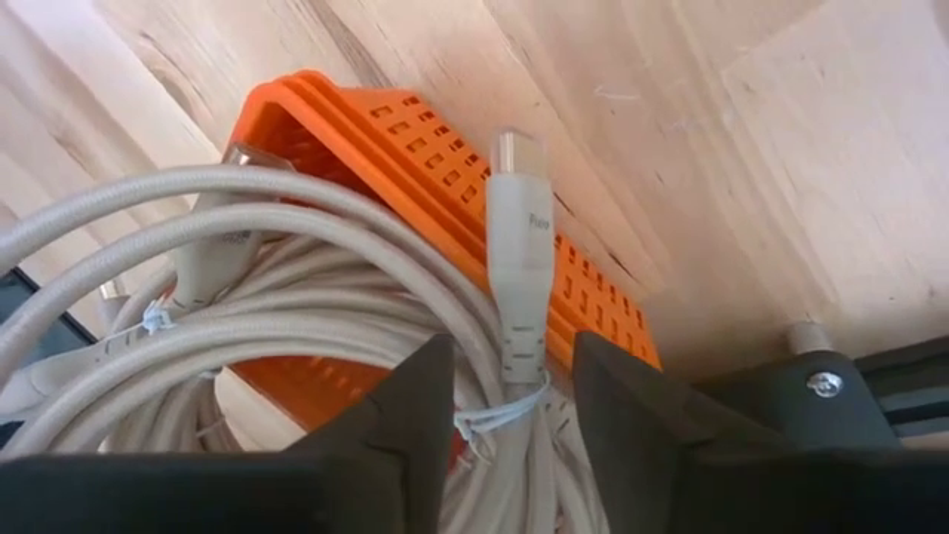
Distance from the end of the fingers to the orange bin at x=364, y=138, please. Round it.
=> 6 cm
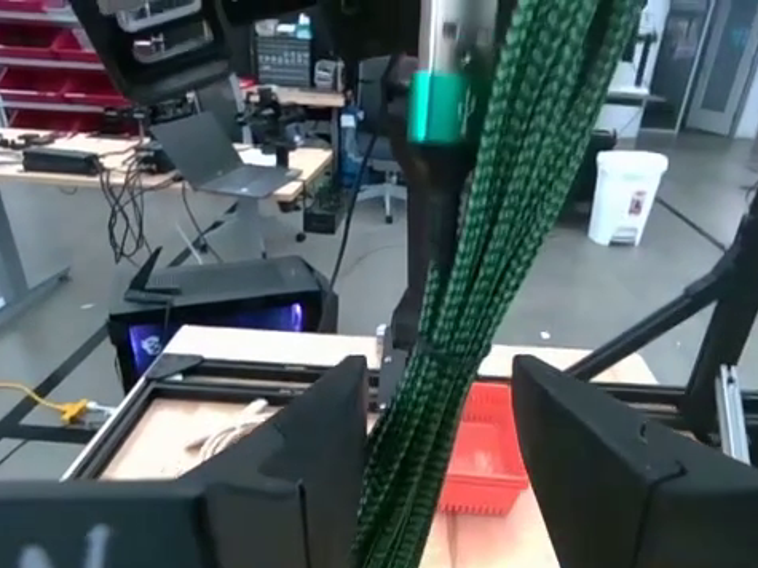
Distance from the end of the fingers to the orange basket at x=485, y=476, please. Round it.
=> 44 cm
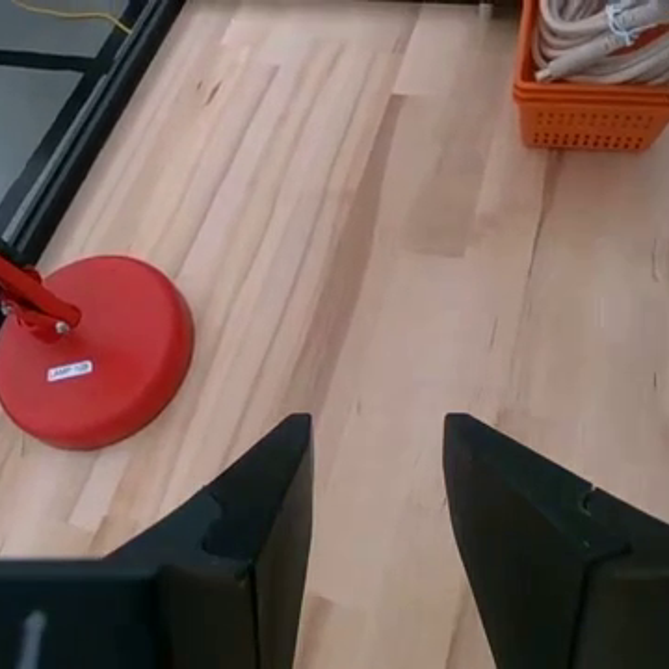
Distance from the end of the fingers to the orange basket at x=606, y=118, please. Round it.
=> 39 cm
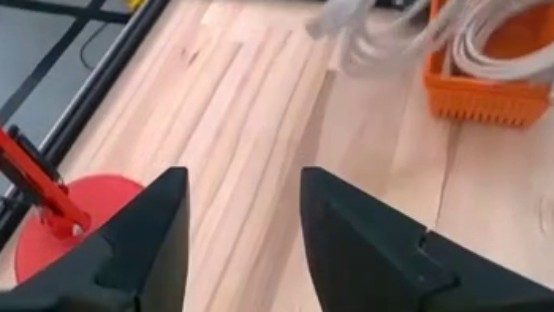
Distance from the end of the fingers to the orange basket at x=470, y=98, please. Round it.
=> 43 cm
